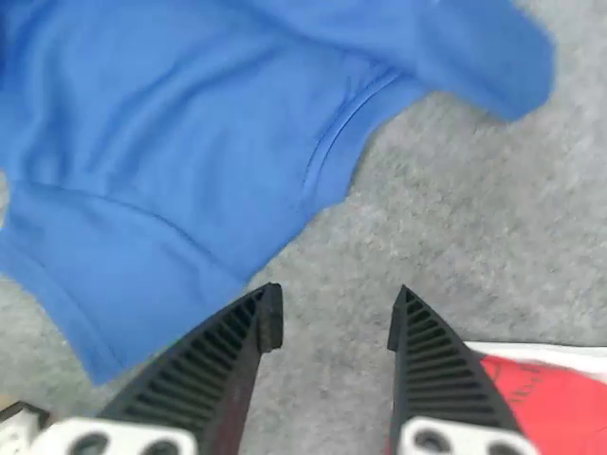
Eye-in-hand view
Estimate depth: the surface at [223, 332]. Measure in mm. 110 millimeters
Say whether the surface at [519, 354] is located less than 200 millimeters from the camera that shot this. nope
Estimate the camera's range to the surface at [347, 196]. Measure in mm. 269 millimeters
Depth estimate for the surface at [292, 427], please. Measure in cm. 29.5 centimeters
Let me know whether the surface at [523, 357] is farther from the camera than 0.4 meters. nope
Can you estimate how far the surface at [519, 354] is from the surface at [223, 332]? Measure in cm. 26.6 centimeters
